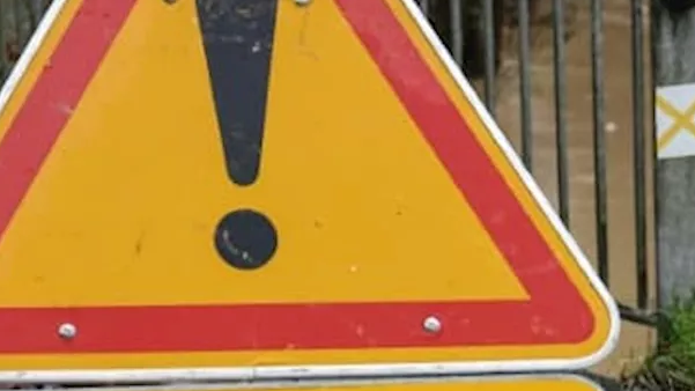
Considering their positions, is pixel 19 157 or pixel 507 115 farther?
pixel 507 115

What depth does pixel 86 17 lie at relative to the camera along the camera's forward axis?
298 centimetres

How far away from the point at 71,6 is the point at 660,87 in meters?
2.18

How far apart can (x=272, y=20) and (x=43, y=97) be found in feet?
1.13

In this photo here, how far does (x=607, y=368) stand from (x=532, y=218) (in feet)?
11.6

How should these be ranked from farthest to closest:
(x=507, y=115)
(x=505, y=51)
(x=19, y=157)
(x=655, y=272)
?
(x=507, y=115), (x=505, y=51), (x=655, y=272), (x=19, y=157)

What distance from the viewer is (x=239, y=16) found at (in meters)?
3.00

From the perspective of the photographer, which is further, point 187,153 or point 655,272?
point 655,272

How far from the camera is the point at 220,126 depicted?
3.00m

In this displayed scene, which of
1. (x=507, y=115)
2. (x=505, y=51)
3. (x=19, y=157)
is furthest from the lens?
(x=507, y=115)

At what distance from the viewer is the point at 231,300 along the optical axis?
298 cm

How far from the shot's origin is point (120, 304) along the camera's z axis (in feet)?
9.75

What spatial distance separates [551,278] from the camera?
2.97m

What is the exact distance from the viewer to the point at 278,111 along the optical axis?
9.83 ft

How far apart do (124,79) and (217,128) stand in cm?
15

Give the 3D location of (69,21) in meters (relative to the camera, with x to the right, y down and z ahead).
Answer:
(-0.40, -0.25, 2.98)

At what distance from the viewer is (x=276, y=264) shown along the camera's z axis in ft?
9.79

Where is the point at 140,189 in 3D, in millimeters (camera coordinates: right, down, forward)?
(-297, -9, 2988)

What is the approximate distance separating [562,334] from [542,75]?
14.6 meters

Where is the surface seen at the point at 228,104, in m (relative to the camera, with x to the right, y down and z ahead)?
(-0.17, -0.13, 3.00)

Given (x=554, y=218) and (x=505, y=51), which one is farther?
(x=505, y=51)

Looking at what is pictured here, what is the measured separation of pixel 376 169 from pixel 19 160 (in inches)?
20.0

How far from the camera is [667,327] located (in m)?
5.06
